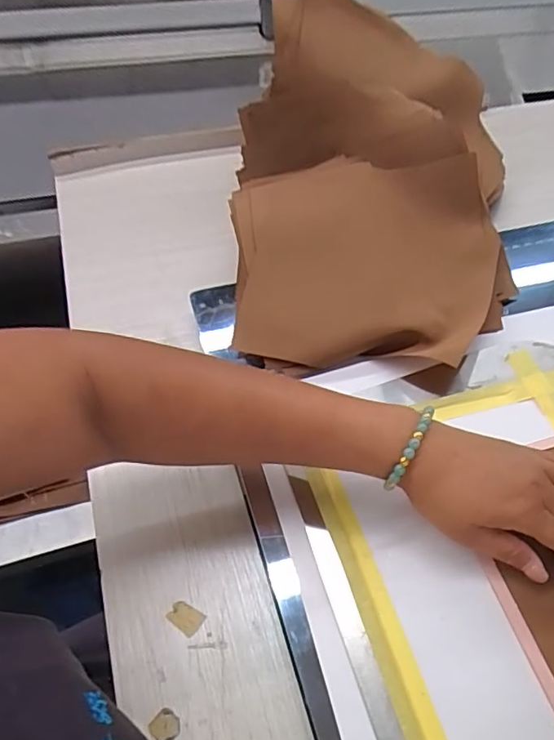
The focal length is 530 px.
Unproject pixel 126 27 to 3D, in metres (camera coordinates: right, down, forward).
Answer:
(-0.227, -0.544, 1.095)

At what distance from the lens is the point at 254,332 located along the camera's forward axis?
1.515 ft

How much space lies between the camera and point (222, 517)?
41.7 centimetres

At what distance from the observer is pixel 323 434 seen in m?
0.349

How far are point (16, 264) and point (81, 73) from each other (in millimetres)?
367

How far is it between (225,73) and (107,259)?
1.968 ft

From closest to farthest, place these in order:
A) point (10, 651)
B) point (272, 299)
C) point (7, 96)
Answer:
1. point (10, 651)
2. point (272, 299)
3. point (7, 96)

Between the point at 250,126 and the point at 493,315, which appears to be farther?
the point at 250,126

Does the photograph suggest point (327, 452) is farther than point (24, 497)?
No

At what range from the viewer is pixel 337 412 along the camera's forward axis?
0.355 metres

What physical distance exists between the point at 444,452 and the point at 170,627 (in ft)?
0.740

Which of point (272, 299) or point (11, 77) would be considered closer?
point (272, 299)

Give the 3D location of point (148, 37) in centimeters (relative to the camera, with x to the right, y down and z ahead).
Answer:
(-19.4, -53.5, 110.0)

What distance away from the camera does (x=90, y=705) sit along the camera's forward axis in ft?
0.816

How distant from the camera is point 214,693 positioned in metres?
0.328

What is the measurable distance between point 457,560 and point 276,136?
44.6cm

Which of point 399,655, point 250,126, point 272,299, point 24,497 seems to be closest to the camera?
point 399,655

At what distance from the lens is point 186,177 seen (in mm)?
768

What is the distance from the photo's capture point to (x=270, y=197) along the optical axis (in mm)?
570

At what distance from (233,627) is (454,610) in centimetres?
15.4

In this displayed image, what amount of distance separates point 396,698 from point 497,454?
0.570 feet

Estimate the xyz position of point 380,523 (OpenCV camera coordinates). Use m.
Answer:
(0.077, 0.114, 0.374)

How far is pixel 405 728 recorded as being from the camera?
0.278 m
